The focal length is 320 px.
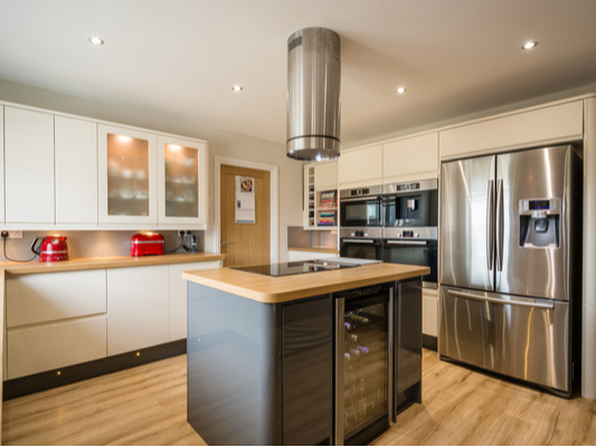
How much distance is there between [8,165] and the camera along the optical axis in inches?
90.2

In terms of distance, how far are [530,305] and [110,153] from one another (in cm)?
355

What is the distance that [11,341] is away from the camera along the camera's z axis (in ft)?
7.13

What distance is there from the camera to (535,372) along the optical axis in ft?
7.61

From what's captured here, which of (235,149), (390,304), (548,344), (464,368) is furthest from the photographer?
(235,149)

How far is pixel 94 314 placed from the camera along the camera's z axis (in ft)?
8.17

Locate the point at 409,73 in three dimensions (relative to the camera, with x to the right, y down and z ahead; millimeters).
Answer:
(846, -1138, 2422)

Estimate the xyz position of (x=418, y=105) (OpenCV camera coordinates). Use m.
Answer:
(1.17, -1.14, 3.10)

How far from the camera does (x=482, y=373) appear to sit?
2.60 meters

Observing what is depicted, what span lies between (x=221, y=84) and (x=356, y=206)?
189cm

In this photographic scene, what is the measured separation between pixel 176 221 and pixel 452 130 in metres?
2.71

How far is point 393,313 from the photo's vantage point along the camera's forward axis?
189 centimetres

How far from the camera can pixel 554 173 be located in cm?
223

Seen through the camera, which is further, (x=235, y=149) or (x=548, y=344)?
(x=235, y=149)

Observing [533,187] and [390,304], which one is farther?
[533,187]

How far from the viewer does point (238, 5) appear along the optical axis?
66.7 inches

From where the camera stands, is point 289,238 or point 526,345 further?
point 289,238

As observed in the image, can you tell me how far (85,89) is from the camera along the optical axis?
2.71 m

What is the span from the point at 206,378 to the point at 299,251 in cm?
285

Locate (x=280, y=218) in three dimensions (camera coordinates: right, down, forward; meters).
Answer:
(-0.25, -0.07, 4.44)

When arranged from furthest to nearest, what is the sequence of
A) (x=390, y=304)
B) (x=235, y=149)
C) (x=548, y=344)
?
(x=235, y=149) > (x=548, y=344) > (x=390, y=304)

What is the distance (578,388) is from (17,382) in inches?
158

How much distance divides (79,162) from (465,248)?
324 cm
